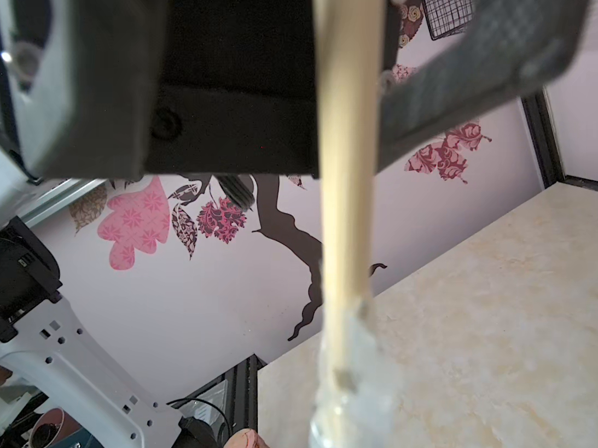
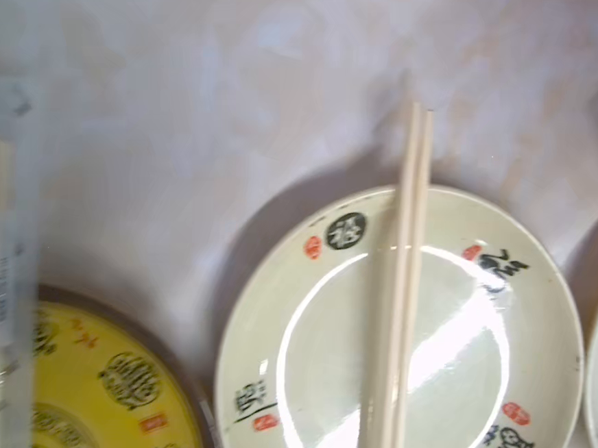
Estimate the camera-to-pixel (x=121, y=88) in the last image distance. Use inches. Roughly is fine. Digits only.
7
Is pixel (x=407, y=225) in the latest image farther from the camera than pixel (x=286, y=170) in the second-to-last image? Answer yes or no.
yes
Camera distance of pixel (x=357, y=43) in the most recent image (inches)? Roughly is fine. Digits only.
7
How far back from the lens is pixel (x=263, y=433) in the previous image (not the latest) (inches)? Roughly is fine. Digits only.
23
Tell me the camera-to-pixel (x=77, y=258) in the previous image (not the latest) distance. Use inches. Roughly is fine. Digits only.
28
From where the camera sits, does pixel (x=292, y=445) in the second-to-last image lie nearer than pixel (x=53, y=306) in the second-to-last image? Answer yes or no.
no
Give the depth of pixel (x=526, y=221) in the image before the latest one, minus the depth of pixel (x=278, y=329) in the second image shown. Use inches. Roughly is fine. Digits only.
18
